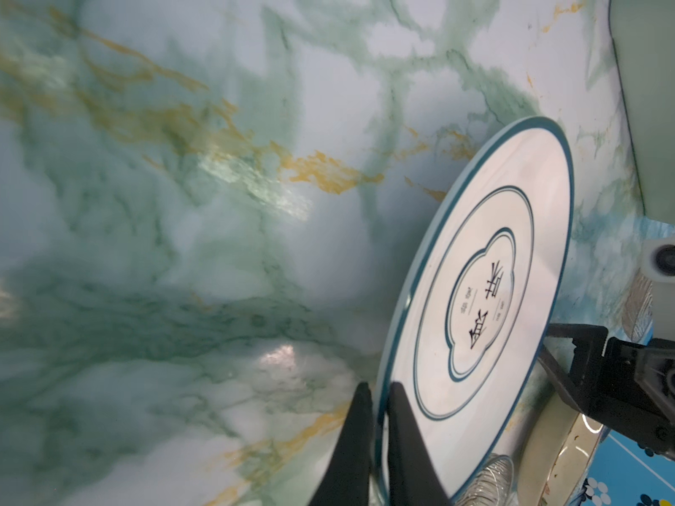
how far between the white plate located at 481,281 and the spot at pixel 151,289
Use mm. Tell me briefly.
About 132mm apart.
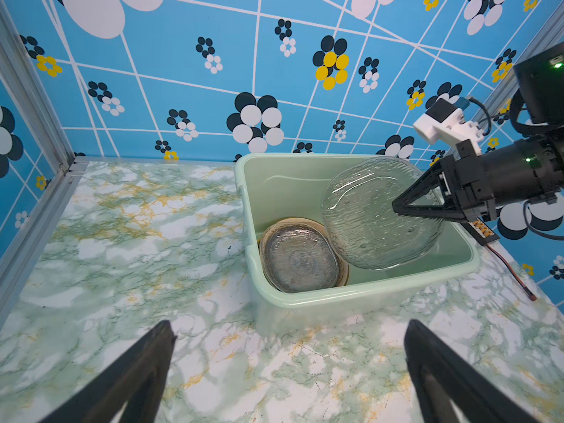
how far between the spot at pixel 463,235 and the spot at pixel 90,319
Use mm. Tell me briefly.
About 606mm apart.
